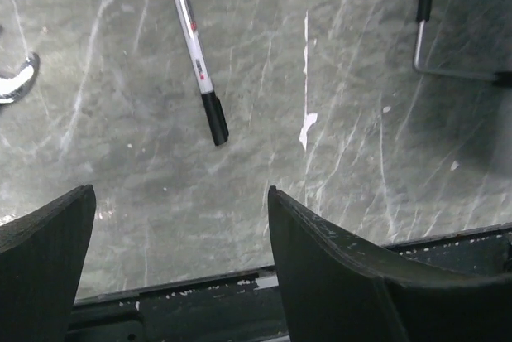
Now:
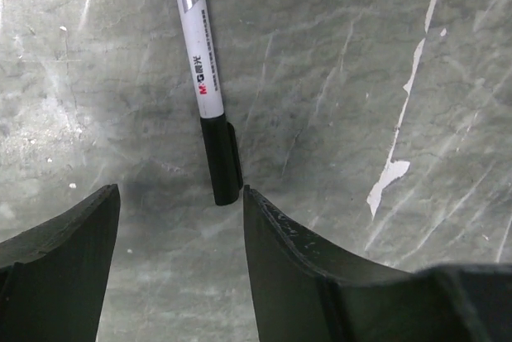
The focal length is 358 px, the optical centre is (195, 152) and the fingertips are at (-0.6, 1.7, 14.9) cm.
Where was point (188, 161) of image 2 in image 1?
[196, 123]
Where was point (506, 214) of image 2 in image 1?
[377, 142]
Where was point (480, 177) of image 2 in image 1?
[357, 119]
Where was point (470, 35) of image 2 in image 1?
[328, 41]
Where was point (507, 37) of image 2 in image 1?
[345, 42]
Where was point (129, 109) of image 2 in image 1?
[161, 94]
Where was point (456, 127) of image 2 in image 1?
[336, 91]
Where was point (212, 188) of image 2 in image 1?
[212, 139]
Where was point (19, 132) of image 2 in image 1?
[99, 114]
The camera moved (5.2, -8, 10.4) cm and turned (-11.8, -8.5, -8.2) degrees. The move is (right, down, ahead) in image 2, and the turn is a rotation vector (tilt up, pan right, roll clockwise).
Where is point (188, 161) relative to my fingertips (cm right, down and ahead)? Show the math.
In image 1: (196, 123)
Lens distortion: small
Without the rotation = (196, 123) rotated by (11.8, 8.5, 8.2) degrees = (260, 50)
Shift in y = 50 − 161 = -111 px
Pixels from centre = 50 − 152 = -102 px
Depth = (focal length × move down − pixels from centre × move ahead) / shift = (358 × (-8) − (-102) × 10.4) / (-111) = (-2864 − (-1060.8)) / (-111) = -1803.2 / (-111) = 16.2 cm
Right of the camera = (x − centre x) × depth / focal length = (188 − 195) × 16.2 / 358 = -0.3 cm
Down from the camera = (y − centre y) × depth / focal length = (161 − 152) × 16.2 / 358 = 0.4 cm
Offset = (right, down, depth) − fingertips = (-0.3, 0.4, 16.2) − (-0.6, 1.7, 14.9) = (0.3, -1.3, 1.3) cm
Would the fingertips close on that exact spot? no
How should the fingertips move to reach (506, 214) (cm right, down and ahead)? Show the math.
In image 1: (377, 142)
Lens distortion: small
Without the rotation = (377, 142) rotated by (11.8, 8.5, 8.2) degrees = (460, 96)
Shift in y = 96 − 214 = -118 px
Pixels from centre = 96 − 152 = -56 px
Depth = (focal length × move down − pixels from centre × move ahead) / shift = (358 × (-8) − (-56) × 10.4) / (-118) = (-2864 − (-582.4)) / (-118) = -2281.6 / (-118) = 19.3 cm
Right of the camera ≈ 17.0 cm
Down from the camera ≈ 3.4 cm
Offset = (right, down, depth) − fingertips = (17.0, 3.4, 19.3) − (-0.6, 1.7, 14.9) = (17.6, 1.7, 4.4) cm
Would the fingertips close on that exact spot? no
